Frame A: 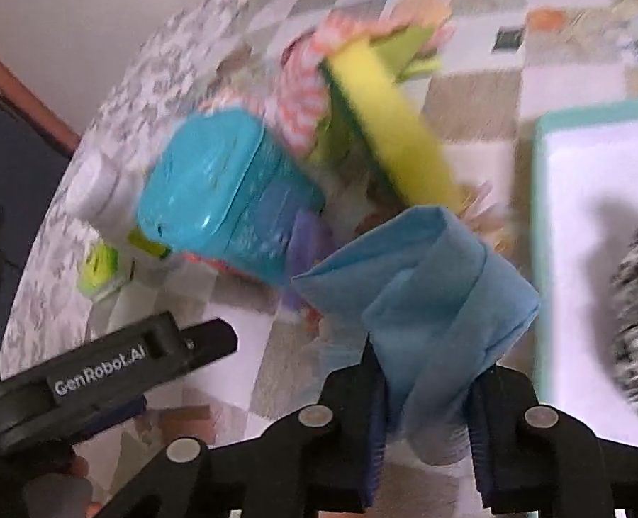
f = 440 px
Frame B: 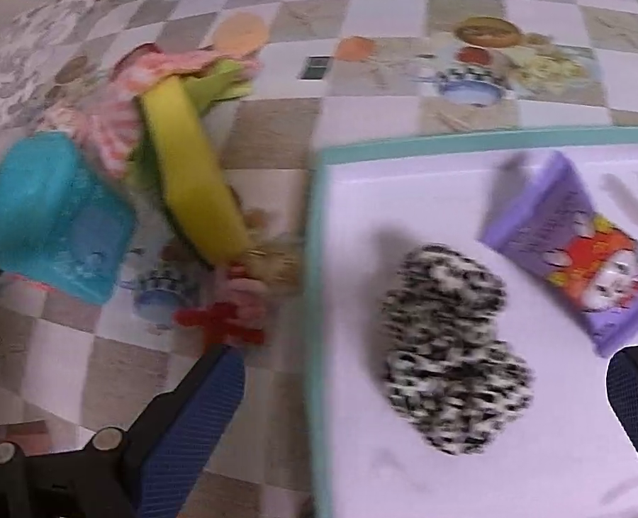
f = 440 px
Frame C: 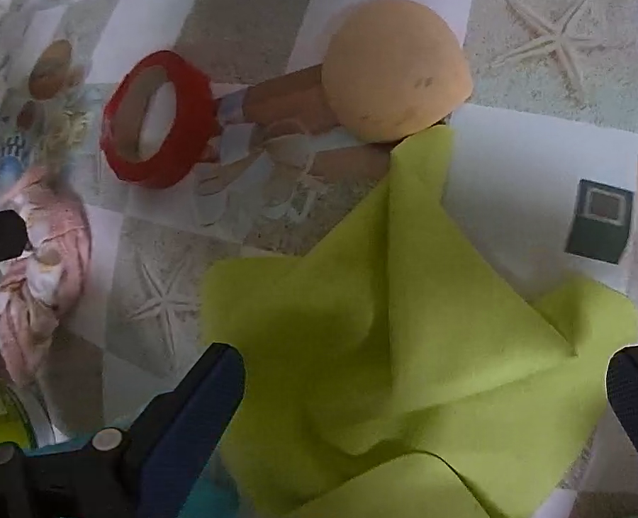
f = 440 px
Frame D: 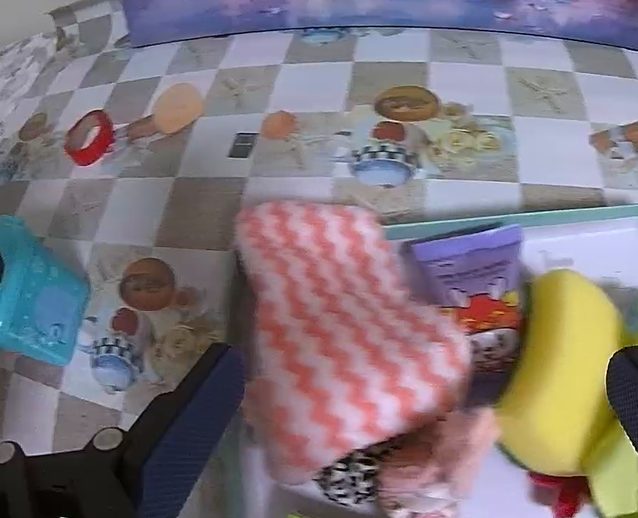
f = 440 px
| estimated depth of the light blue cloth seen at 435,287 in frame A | 10 cm |
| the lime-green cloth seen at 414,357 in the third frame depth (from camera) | 11 cm |
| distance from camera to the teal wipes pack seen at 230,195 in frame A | 21 cm |
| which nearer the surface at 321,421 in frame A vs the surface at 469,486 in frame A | the surface at 321,421 in frame A |
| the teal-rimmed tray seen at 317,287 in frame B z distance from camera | 21 cm |
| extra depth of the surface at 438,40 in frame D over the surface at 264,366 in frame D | 16 cm |
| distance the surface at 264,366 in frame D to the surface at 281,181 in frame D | 16 cm |
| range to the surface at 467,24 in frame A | 28 cm |
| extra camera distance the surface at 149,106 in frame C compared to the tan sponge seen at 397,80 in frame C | 5 cm |
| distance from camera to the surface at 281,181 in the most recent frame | 32 cm |
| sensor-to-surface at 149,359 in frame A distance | 13 cm |
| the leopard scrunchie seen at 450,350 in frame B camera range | 18 cm |
